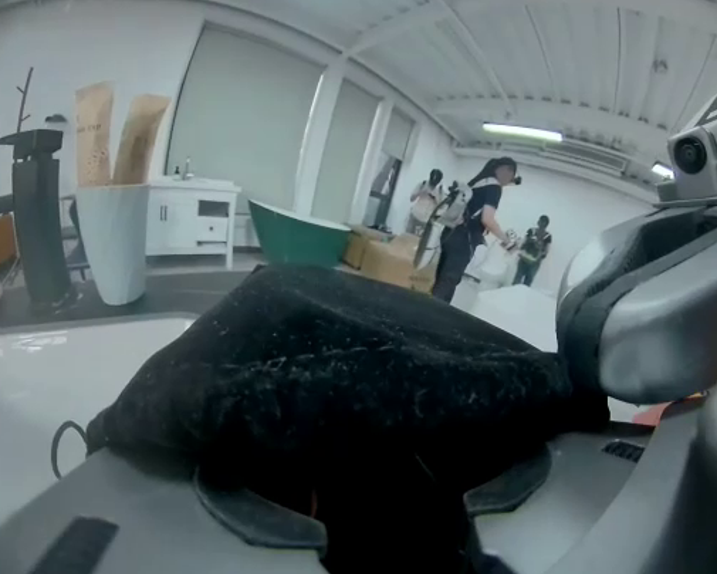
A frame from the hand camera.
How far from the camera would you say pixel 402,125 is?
Maybe 123.3 inches.
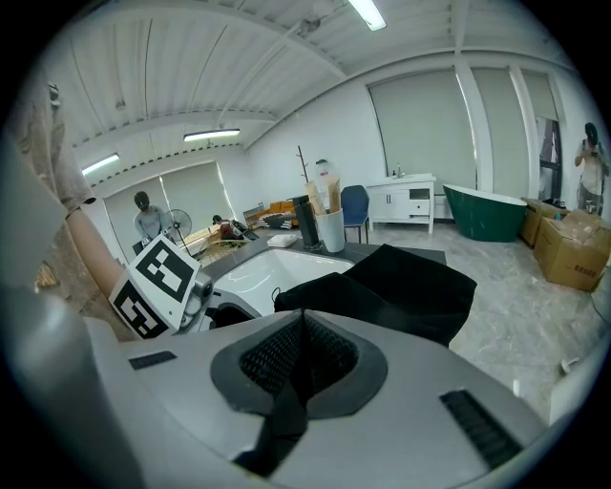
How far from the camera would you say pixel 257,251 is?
Maybe 25.0 inches.
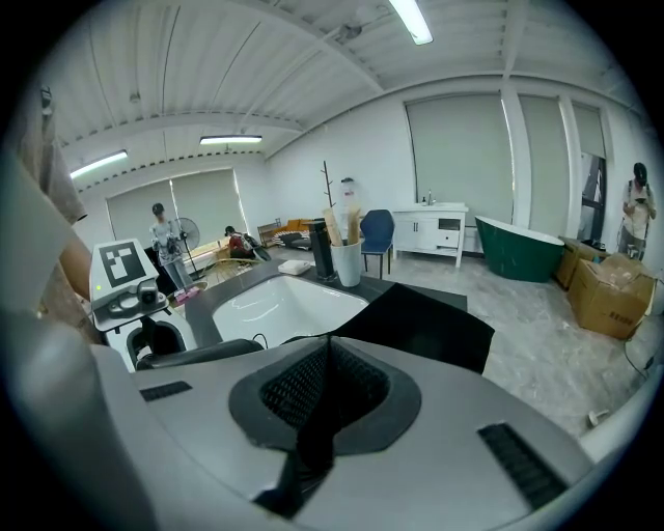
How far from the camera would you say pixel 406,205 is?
Maybe 96.8 inches.
